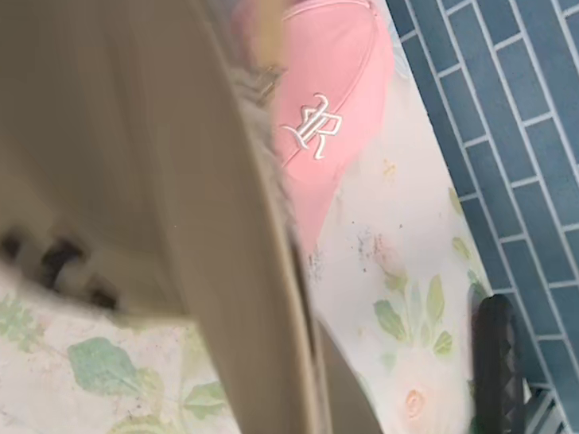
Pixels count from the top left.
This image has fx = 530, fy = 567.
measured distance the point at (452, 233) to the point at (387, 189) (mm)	127
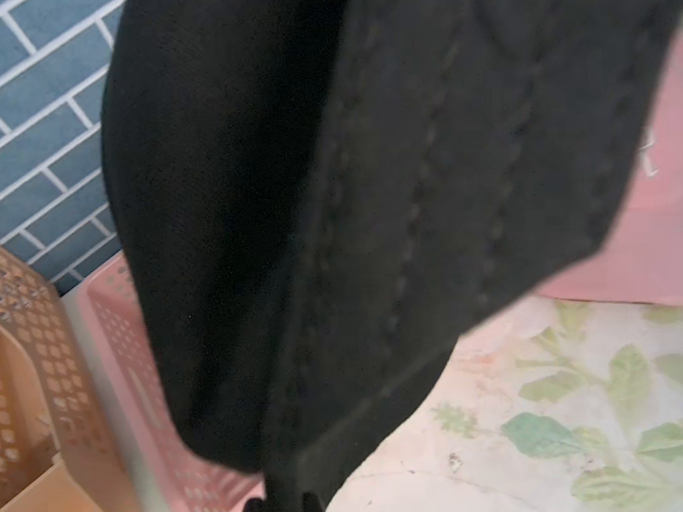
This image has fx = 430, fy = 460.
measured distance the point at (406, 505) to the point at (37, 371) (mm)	321
